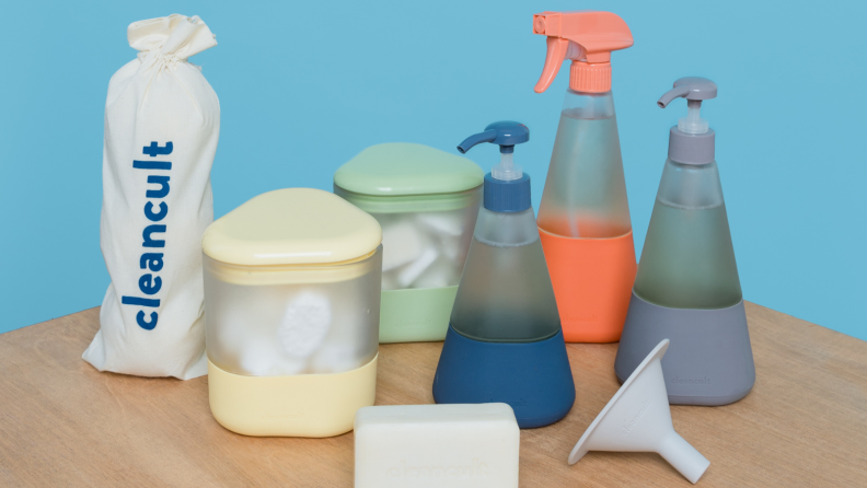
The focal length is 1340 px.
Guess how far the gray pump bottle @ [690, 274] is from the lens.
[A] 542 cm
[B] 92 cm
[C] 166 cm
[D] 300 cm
[B]
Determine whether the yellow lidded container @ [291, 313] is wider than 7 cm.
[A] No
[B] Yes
[B]
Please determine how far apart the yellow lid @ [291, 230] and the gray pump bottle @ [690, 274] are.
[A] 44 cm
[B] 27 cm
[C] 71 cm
[B]
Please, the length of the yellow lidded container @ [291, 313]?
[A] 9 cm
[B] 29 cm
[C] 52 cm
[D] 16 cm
[D]
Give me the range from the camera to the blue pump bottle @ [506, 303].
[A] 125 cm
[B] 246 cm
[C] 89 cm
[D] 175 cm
[C]
